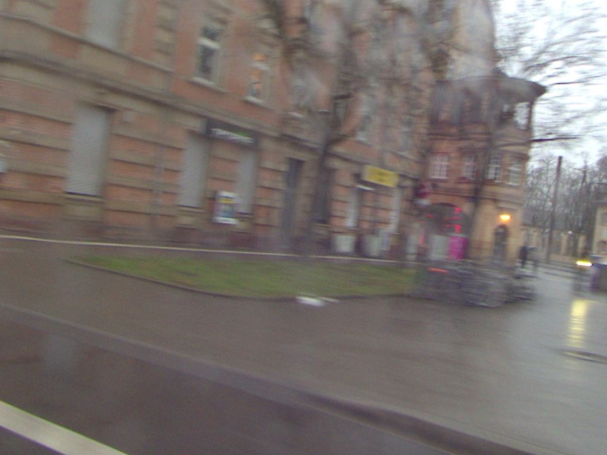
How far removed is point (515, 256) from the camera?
143 feet

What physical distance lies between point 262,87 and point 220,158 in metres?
3.69

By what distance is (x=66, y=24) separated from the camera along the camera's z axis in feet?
55.2

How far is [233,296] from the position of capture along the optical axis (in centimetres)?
1032

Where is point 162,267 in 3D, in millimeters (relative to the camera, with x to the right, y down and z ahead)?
(-2778, 773, 13197)

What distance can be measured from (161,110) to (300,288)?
911cm

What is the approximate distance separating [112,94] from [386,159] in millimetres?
16020

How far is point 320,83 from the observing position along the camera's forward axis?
2624 cm

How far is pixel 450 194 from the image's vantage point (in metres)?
44.4

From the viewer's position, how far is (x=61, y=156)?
1714cm

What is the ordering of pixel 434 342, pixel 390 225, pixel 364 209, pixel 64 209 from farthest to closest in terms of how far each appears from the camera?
pixel 390 225
pixel 364 209
pixel 64 209
pixel 434 342

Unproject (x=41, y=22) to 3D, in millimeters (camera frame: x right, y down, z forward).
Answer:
(-6245, -4751, 16233)

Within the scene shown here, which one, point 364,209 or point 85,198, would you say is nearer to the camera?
point 85,198

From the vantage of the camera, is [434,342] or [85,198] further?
[85,198]

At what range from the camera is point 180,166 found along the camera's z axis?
20.5 m

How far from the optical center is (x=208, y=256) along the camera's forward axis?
58.7 ft

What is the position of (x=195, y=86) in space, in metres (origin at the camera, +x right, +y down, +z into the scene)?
(-3.35, -4.28, 20.68)

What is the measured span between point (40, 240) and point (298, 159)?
39.2 ft

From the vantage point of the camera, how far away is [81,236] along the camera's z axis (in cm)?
1796

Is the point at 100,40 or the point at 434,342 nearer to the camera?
the point at 434,342

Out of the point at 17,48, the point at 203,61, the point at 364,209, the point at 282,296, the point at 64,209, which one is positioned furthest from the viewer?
the point at 364,209

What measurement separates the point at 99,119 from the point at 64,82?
1511mm

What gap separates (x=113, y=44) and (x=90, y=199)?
4138 millimetres
